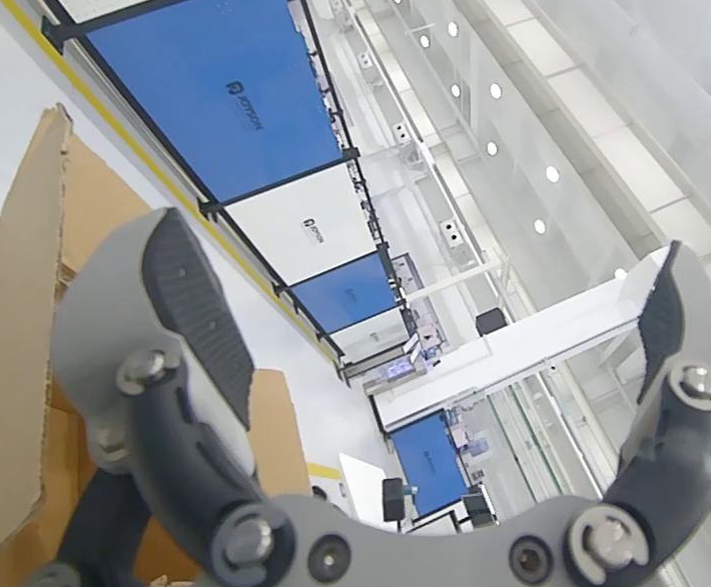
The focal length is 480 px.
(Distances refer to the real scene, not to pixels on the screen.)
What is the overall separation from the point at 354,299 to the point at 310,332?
0.652 meters

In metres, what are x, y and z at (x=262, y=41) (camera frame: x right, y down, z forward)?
(-0.506, -1.333, 2.466)

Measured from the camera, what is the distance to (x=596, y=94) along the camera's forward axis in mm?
5309

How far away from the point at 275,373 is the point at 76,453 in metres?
0.231

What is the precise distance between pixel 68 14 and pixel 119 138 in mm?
608

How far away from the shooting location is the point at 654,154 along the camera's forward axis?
16.362 ft

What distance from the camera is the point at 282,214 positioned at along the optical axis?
12.395ft

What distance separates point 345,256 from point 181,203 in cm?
173.1

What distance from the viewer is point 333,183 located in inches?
142.64

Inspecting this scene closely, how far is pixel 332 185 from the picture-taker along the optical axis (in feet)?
11.956

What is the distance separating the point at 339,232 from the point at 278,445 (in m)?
3.629

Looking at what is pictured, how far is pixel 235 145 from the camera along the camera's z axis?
10.008 feet

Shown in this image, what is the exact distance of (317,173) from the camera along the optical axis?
137.08 inches

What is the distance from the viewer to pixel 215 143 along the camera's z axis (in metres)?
2.998

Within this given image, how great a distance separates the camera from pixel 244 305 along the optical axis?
12.131 feet

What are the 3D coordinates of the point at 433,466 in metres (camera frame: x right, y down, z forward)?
(1.020, 2.246, 6.500)

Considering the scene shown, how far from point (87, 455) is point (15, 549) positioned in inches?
5.54

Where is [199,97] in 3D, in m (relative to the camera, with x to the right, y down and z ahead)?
(-0.876, -1.090, 2.681)
